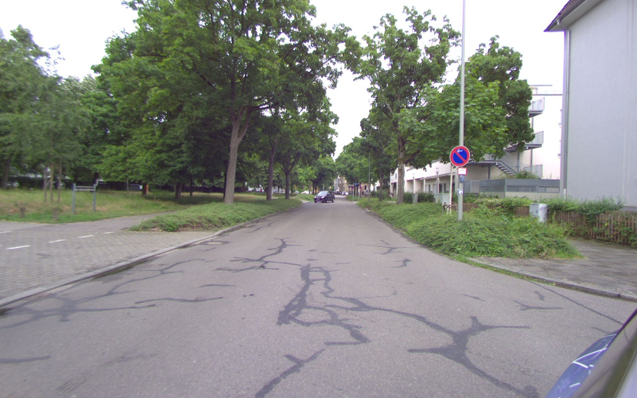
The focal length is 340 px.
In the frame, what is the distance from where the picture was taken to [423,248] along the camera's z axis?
9706 mm

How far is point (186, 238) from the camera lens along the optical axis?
10186 millimetres

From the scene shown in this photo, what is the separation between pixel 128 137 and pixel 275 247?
20265 millimetres

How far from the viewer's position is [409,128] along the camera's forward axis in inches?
541

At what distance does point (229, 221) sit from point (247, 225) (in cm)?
127

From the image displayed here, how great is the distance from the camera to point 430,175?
146 feet

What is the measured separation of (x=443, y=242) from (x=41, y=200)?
17509mm

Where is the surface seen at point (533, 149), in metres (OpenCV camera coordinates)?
(20.86, -4.60, 33.47)

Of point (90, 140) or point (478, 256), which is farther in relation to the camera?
point (90, 140)

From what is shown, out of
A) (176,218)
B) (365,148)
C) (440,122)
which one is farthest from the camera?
(365,148)

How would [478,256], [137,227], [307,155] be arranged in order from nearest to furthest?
[478,256] → [137,227] → [307,155]

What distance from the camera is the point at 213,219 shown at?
12.9 metres

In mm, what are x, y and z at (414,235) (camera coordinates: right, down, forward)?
(3386, 1234, 12080)

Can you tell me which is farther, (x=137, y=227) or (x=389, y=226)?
(x=389, y=226)

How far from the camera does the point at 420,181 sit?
53.4 metres

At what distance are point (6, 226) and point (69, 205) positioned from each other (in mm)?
4559

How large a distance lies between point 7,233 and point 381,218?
54.5ft

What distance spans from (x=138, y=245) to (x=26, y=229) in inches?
184

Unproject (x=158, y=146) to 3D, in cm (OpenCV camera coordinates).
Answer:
(-1062, -337, 2230)

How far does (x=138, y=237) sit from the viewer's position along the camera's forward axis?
32.6 feet

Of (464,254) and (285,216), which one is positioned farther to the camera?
(285,216)

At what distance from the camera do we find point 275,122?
70.5ft

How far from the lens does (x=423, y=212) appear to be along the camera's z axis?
15.6 m
